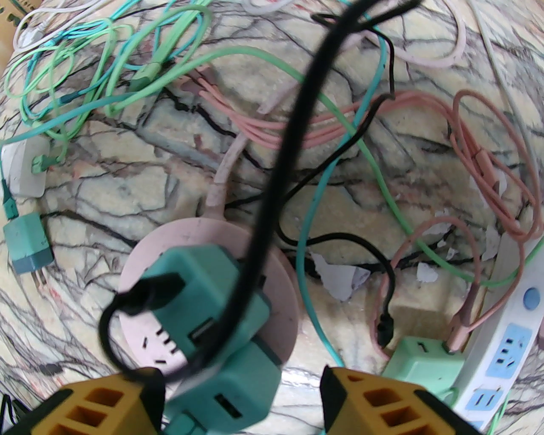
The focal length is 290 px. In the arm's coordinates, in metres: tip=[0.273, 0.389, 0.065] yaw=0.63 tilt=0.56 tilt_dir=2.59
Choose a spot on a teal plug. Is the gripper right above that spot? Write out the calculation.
Teal plug: at (420, 361)
Spot straight below the gripper: (252, 359)
Gap right in the picture ≈ 0.077 m
Gap up in the picture ≈ -0.020 m
Picture right, in the arm's axes = (cos(yaw), sin(yaw)) = (cos(0.63), sin(0.63)) = (0.808, 0.589)
Picture up, in the arm's axes = (-sin(yaw), cos(yaw)) = (-0.589, 0.808)
Move = gap right × picture right + gap up × picture up = 0.077 × (0.808, 0.589) + (-0.020) × (-0.589, 0.808) = (0.074, 0.029) m
New position = tip + move = (0.273, 0.389) + (0.074, 0.029) = (0.347, 0.418) m
Length of the move = √(0.074² + 0.029²) = 0.079 m
Lined up (within 0.02 m)? 0.079 ≥ 0.02, so no
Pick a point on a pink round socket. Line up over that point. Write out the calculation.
Pink round socket: at (150, 345)
Spot straight below the gripper: (252, 359)
Gap right in the picture ≈ -0.065 m
Gap up in the picture ≈ -0.018 m (measured in the arm's xy plane; from this camera angle, the point appears above the landing spot)
Picture right, in the arm's axes = (cos(yaw), sin(yaw)) = (cos(0.63), sin(0.63)) = (0.808, 0.589)
Picture up, in the arm's axes = (-sin(yaw), cos(yaw)) = (-0.589, 0.808)
Move = gap right × picture right + gap up × picture up = -0.065 × (0.808, 0.589) + (-0.018) × (-0.589, 0.808) = (-0.042, -0.053) m
New position = tip + move = (0.273, 0.389) + (-0.042, -0.053) = (0.231, 0.336) m
Length of the move = √((-0.042)² + (-0.053)²) = 0.068 m
Lined up before the move (within 0.02 m)? 0.068 ≥ 0.02, so no
